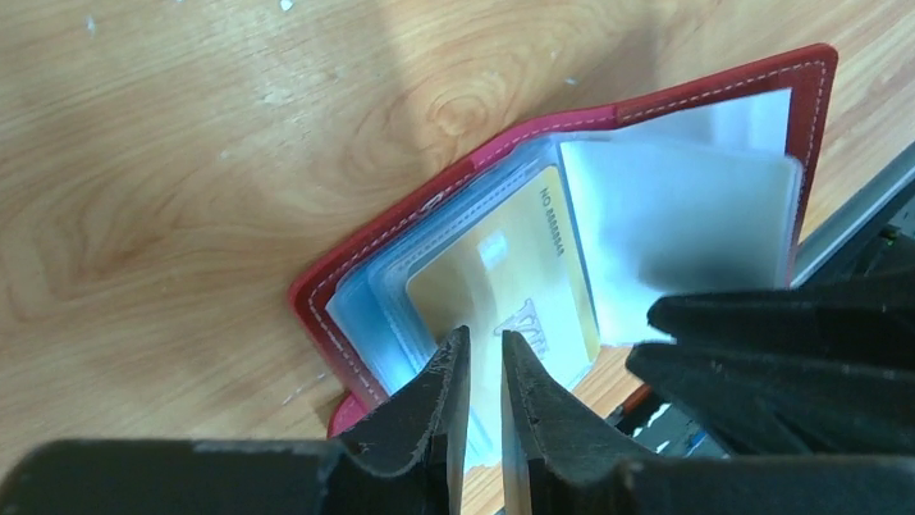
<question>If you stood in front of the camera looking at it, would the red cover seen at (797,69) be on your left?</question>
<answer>yes</answer>
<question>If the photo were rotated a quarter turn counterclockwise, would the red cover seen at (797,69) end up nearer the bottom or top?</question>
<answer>top</answer>
